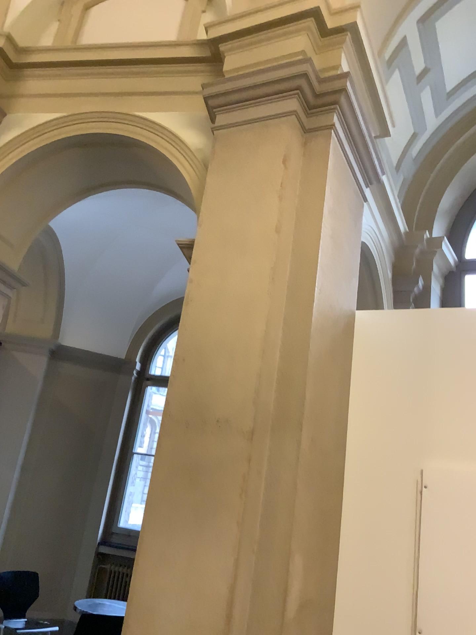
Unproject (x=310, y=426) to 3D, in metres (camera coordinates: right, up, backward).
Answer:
(0.37, -0.58, -2.78)

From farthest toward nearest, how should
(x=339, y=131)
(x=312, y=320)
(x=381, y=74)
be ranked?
(x=381, y=74)
(x=339, y=131)
(x=312, y=320)

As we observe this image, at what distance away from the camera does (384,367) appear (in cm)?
352

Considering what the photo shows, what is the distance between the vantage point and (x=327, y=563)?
302 cm

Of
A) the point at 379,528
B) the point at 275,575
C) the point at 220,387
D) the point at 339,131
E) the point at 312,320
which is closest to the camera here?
the point at 275,575

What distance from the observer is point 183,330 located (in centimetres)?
295

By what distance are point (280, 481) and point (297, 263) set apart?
115 centimetres

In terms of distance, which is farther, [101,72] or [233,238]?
[101,72]

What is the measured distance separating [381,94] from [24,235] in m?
2.95

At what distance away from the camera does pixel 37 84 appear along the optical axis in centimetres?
404

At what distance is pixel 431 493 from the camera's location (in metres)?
3.09

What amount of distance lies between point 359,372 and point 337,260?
0.78m

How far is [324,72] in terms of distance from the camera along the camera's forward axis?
3340mm

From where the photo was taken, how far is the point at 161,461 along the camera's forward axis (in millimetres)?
2732

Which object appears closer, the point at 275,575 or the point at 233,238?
the point at 275,575

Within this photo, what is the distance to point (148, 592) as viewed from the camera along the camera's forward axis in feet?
8.22

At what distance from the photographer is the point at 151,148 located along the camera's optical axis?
3801mm

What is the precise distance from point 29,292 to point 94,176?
116 cm

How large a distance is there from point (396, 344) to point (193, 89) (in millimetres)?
2287

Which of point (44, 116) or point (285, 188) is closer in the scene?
point (285, 188)

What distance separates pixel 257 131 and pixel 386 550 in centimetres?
261

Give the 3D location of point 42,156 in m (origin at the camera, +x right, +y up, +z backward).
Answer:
(-1.45, 1.18, -3.92)

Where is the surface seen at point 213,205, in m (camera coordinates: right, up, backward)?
(-0.15, 0.65, -3.17)
